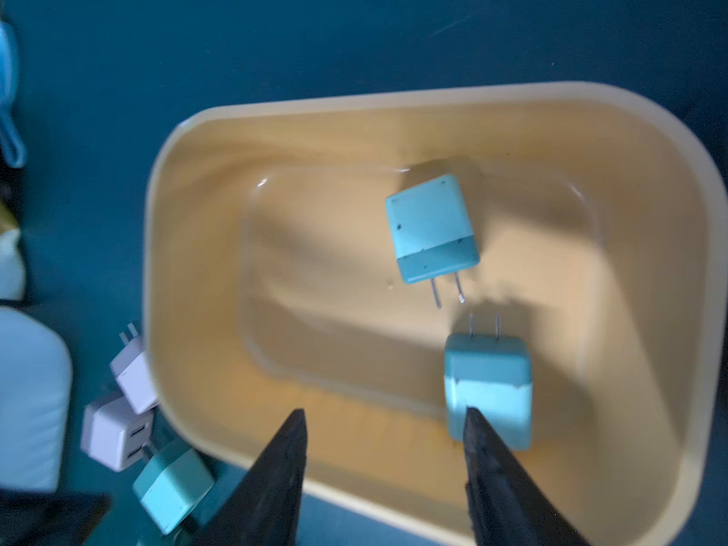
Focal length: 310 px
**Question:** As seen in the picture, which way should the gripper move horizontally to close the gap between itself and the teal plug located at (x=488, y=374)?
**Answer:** right

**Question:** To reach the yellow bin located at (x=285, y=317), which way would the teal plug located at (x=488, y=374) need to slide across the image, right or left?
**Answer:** left

